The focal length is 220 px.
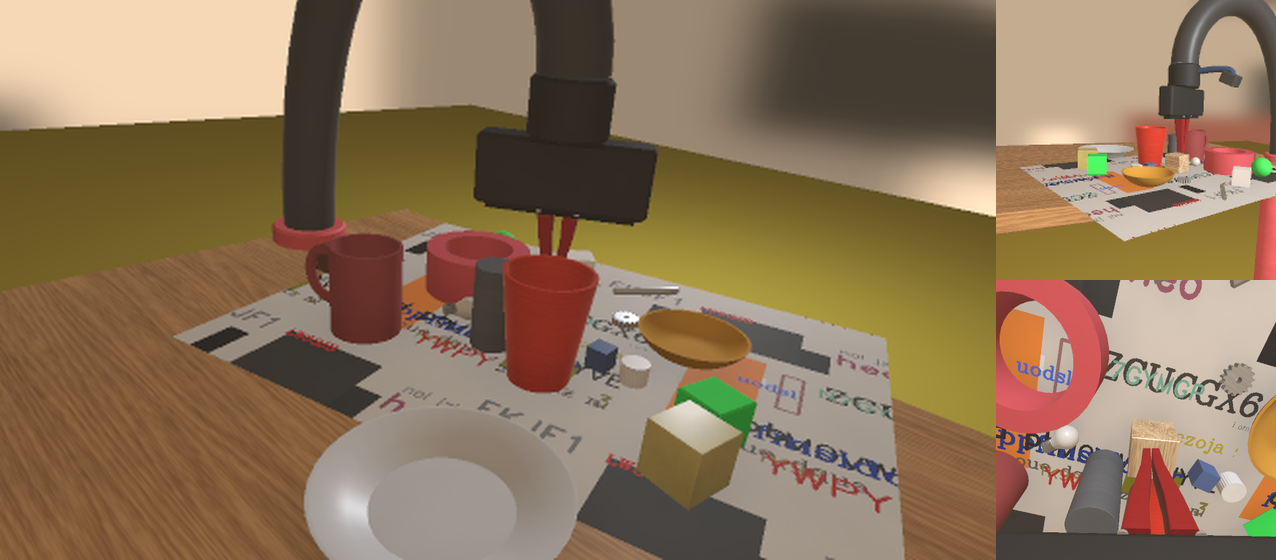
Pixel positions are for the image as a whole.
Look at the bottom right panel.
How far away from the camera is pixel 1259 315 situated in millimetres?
177

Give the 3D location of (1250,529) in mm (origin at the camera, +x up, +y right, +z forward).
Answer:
(-126, 132, 254)

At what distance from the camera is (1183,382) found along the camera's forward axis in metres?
0.198

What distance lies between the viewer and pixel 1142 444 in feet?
0.583

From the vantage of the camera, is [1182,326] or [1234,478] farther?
[1234,478]

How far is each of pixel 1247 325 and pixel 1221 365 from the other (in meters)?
0.035

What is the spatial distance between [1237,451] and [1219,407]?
5.5 cm

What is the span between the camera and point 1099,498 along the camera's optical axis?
161 millimetres

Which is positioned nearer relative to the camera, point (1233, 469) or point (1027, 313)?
point (1027, 313)

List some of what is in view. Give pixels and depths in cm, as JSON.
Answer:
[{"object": "block", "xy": [1203, 476], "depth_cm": 21.3}, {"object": "bulb", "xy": [1061, 439], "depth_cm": 19.5}, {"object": "cap", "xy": [1231, 487], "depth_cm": 22.1}, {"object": "cube", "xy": [1150, 439], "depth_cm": 17.6}, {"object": "gear", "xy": [1241, 380], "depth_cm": 19.0}, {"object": "cylinder", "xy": [1097, 495], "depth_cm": 16.3}]

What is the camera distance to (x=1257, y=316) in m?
0.177

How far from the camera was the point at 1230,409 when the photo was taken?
20.8 cm

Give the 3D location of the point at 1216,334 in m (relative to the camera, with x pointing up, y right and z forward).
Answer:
(0.070, 0.067, 0.183)

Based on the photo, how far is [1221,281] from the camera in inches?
6.60

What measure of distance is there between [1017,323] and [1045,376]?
0.047 meters

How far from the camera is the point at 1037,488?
0.803 feet

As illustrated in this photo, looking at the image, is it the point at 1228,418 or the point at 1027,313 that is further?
the point at 1228,418

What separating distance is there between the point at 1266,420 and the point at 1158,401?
0.338 ft
